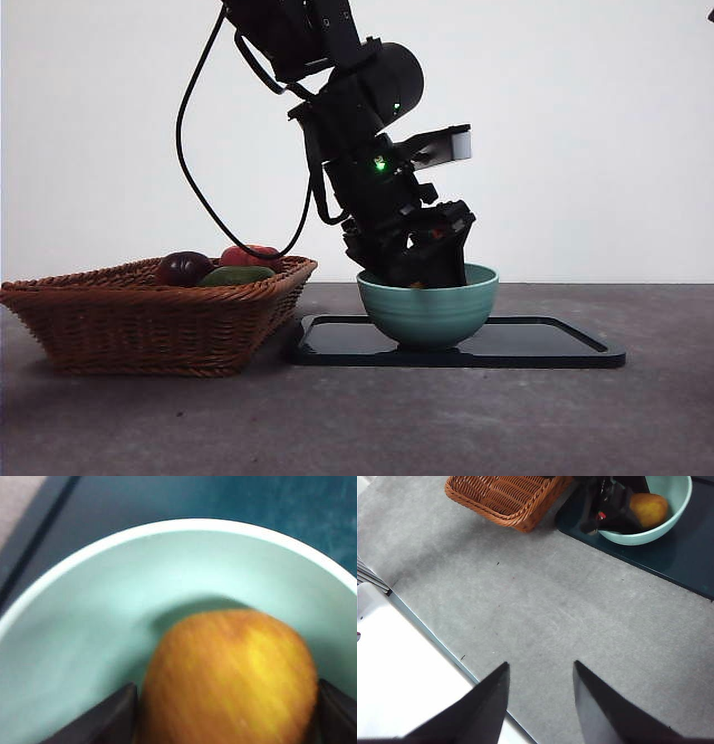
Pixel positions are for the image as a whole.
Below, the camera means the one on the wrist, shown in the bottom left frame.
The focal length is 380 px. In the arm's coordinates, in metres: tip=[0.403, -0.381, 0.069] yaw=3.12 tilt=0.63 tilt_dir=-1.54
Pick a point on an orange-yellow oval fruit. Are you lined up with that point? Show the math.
Orange-yellow oval fruit: pixel (226, 705)
Spot straight below the gripper: (230, 692)
Error right in the image ≈ -0.001 m
Error up in the image ≈ -0.005 m
Image right, in the arm's axes = (cos(yaw), sin(yaw)) = (cos(3.12), sin(3.12)) = (-1.000, 0.022)
Image up, in the arm's axes = (-sin(yaw), cos(yaw)) = (-0.022, -1.000)
Move = error right × image right + error up × image up = -0.001 × (-1.000, 0.022) + (-0.005) × (-0.022, -1.000) = (0.001, 0.005) m
Target = tip + move = (0.403, -0.381) + (0.001, 0.005) = (0.404, -0.376) m
Length of the move = √(0.001² + 0.005²) = 0.005 m
Lined up (within 0.02 m)? 0.005 < 0.02, so yes
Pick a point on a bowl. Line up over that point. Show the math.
Bowl: pixel (56, 643)
Spot straight below the gripper: (230, 692)
Error right in the image ≈ -0.056 m
Error up in the image ≈ 0.016 m
Image right, in the arm's axes = (cos(yaw), sin(yaw)) = (cos(3.12), sin(3.12)) = (-1.000, 0.022)
Image up, in the arm's axes = (-sin(yaw), cos(yaw)) = (-0.022, -1.000)
Move = error right × image right + error up × image up = -0.056 × (-1.000, 0.022) + 0.016 × (-0.022, -1.000) = (0.056, -0.017) m
Target = tip + move = (0.403, -0.381) + (0.056, -0.017) = (0.459, -0.398) m
Length of the move = √(0.056² + (-0.017)²) = 0.059 m
Lined up already (within 0.02 m)? 0.059 ≥ 0.02, so no
